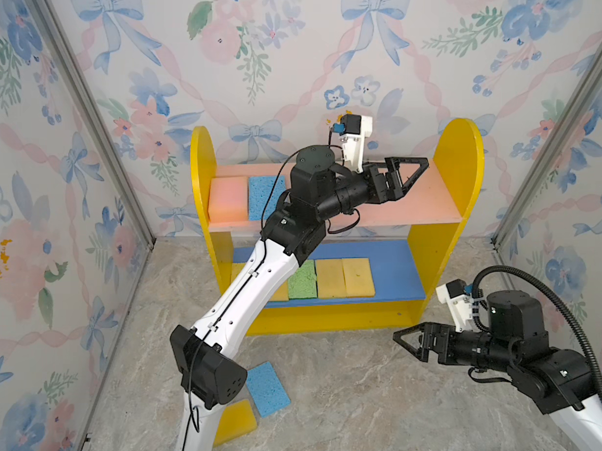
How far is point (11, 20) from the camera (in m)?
0.684
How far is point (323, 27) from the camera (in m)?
0.801
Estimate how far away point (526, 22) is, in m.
0.788
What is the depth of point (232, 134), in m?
0.981
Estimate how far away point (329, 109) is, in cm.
93.3
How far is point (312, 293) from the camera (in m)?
0.895
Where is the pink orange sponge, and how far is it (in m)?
(230, 195), 0.705 m
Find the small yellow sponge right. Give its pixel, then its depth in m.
(358, 279), 0.922 m
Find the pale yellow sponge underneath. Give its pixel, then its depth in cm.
(331, 281), 91.7 cm
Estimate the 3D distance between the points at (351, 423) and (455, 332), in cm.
37.7
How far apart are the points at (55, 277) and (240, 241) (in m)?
0.555
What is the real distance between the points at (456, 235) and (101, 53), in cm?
87.7
